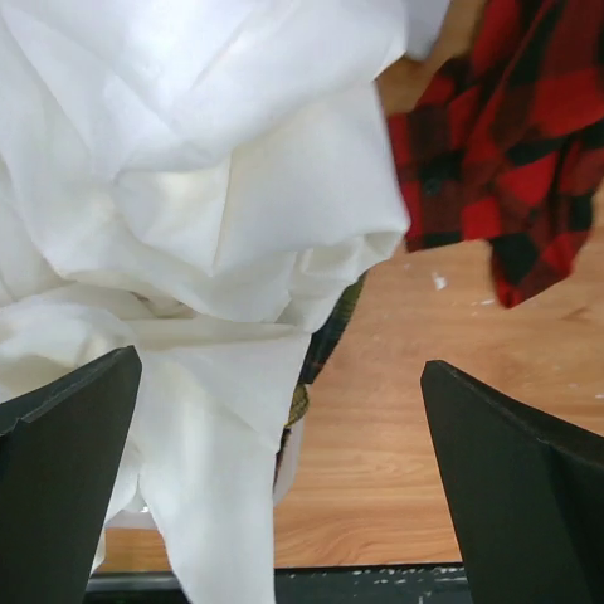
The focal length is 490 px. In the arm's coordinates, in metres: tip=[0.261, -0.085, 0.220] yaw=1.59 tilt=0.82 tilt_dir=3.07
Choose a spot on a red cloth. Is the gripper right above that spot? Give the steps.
Red cloth: pixel (506, 147)
Going straight down, the gripper lands at: (268, 346)
Gap right in the image ≈ 0.134 m
Gap up in the image ≈ 0.102 m
Image right, in the arm's axes = (cos(yaw), sin(yaw)) = (cos(1.59), sin(1.59)) = (-0.019, 1.000)
Image up, in the arm's axes = (-sin(yaw), cos(yaw)) = (-1.000, -0.019)
Move = gap right · image right + gap up · image up = 0.134 · (-0.019, 1.000) + 0.102 · (-1.000, -0.019) = (-0.105, 0.132) m
Target = tip + move = (0.261, -0.085) + (-0.105, 0.132) = (0.156, 0.047) m
Distance to move = √((-0.105)² + 0.132²) = 0.169 m
Lined up (within 0.02 m)? 0.169 ≥ 0.02, so no
